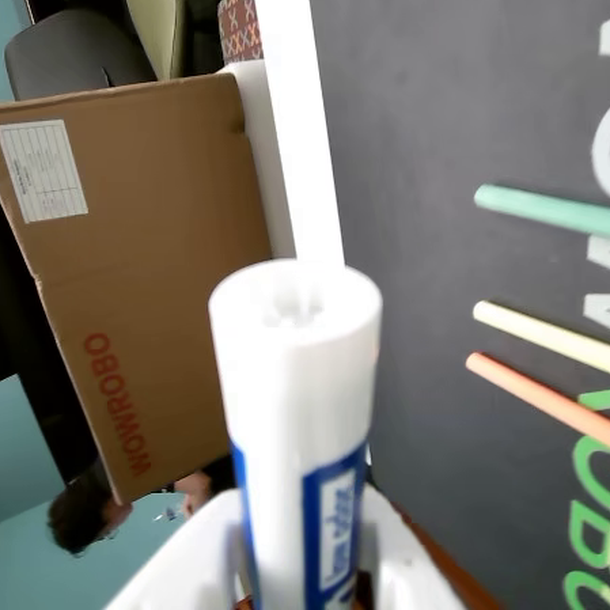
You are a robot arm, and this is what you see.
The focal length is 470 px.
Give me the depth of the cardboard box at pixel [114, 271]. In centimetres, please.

That's 42.4 cm.

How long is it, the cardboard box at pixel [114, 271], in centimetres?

Maybe 32.8 cm.

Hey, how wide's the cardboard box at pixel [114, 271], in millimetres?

Approximately 216 mm.

